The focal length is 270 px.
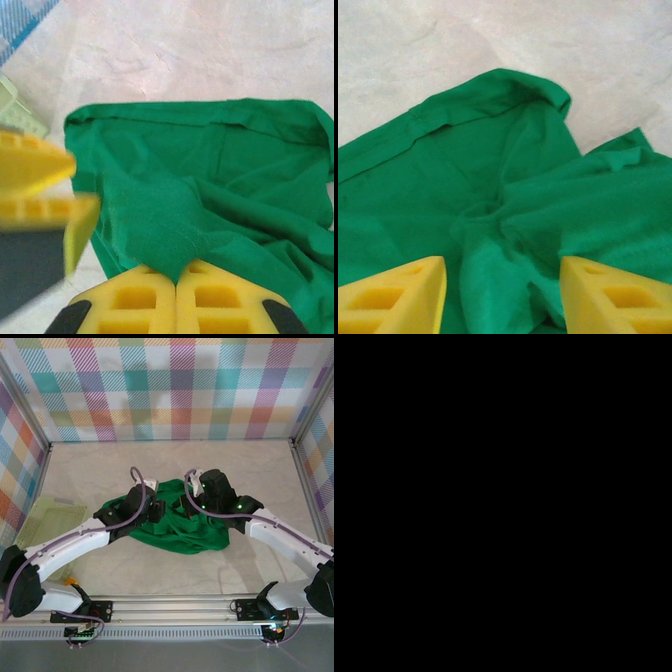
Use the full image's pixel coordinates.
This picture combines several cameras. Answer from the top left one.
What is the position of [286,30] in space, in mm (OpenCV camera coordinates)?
(170, -195, 384)

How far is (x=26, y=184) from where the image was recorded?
0.169 m

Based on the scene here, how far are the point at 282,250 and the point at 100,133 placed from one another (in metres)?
0.264

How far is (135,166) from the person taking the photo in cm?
33.6

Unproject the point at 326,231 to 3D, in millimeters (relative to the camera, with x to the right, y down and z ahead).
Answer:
(127, 51, 214)

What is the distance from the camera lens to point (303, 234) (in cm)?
21.4

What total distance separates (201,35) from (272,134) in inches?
8.39

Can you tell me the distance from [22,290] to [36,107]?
1.398ft

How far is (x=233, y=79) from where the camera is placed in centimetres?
37.7

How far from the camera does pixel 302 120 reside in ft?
0.967

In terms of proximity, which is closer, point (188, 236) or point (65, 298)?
point (188, 236)

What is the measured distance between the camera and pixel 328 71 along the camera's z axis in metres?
0.338

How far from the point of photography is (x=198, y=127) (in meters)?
0.358

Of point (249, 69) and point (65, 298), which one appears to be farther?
point (249, 69)

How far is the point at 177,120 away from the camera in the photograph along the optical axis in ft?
1.222

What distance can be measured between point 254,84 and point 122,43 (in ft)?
0.817

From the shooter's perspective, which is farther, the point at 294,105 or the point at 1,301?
the point at 294,105

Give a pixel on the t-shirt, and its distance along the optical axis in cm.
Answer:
(230, 173), 31.1 cm
